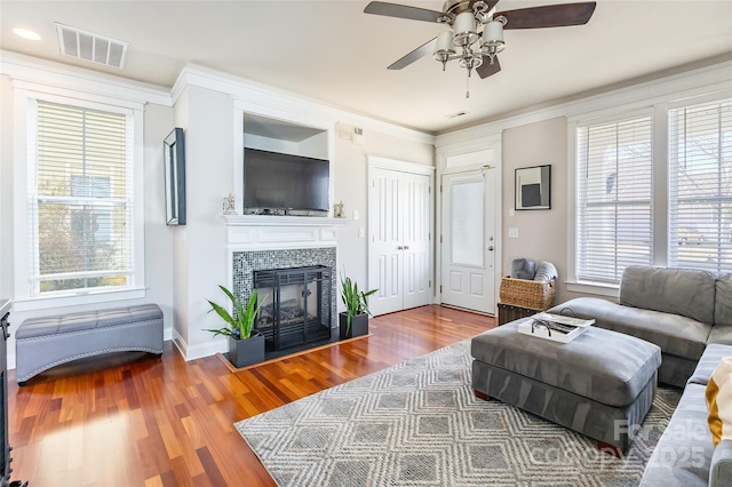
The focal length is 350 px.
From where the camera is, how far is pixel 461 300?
516cm

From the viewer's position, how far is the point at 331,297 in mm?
4066

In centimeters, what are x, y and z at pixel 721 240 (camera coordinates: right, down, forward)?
(317, -3, 311)

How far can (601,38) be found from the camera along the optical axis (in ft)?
8.87

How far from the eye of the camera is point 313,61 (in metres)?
3.07

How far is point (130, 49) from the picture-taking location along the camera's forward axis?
112 inches

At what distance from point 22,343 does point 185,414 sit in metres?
1.52

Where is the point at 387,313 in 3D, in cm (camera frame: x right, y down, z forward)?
(30, 99, 489)

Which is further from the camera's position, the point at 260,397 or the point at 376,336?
the point at 376,336

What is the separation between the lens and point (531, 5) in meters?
2.32

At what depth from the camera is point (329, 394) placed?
2.55 m

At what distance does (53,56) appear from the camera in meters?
3.00

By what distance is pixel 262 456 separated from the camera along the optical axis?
1857mm

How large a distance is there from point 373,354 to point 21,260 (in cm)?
320

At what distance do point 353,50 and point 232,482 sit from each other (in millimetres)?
3043

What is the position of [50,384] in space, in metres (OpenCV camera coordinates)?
(-2.45, 1.10, 2.71)

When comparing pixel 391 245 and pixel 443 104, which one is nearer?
pixel 443 104

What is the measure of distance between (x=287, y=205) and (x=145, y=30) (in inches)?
72.1

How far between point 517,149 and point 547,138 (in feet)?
1.22

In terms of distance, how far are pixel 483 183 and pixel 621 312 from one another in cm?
243

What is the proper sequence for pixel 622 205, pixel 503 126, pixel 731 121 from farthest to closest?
pixel 503 126
pixel 622 205
pixel 731 121

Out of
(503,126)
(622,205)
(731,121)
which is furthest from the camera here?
(503,126)

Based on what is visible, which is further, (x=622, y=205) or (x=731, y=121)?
(x=622, y=205)
